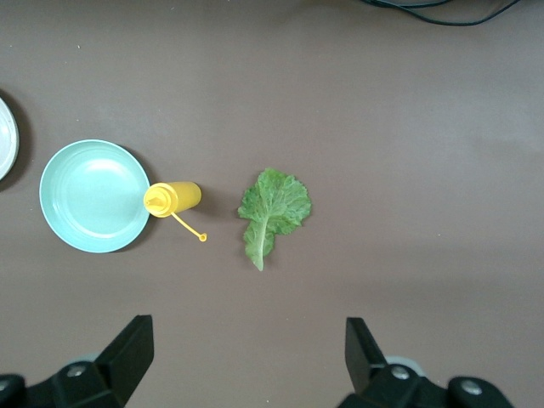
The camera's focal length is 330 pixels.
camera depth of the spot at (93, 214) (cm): 59
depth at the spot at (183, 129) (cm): 58
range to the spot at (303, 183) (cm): 58
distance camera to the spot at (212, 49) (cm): 56
